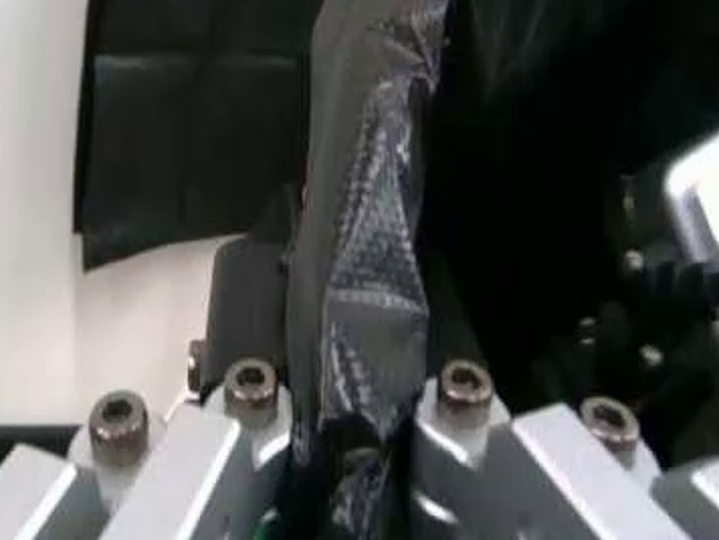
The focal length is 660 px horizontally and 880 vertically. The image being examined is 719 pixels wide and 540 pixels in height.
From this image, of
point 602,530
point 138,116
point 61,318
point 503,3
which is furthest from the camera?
point 61,318

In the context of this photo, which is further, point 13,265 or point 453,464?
point 13,265

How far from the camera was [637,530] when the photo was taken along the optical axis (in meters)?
0.073

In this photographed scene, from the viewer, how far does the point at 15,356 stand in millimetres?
490

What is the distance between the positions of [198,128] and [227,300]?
349mm

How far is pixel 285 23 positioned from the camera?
1.441 ft

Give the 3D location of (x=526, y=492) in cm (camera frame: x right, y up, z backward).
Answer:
(1.9, -2.0, -8.3)

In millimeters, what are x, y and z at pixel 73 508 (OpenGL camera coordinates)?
(-35, -22, -77)

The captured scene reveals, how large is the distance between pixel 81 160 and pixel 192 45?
0.325ft

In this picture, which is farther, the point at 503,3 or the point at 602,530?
the point at 503,3

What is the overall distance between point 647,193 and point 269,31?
0.313m

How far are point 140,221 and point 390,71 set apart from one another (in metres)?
0.371

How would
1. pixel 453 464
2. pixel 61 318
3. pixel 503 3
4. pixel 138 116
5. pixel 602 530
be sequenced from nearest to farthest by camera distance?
pixel 602 530
pixel 453 464
pixel 503 3
pixel 138 116
pixel 61 318

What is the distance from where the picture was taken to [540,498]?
3.17 inches

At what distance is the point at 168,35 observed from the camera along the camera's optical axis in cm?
39.6

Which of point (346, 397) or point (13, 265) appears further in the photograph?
point (13, 265)

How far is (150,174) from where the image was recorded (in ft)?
1.417

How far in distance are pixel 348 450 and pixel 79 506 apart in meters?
0.037

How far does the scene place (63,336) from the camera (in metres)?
0.501

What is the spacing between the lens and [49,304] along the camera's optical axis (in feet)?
1.590

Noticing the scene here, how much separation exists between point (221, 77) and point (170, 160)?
5.5 centimetres

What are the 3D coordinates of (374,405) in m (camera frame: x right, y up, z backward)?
(0.002, -0.014, -0.096)

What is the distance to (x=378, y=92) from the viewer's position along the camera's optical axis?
0.107 m
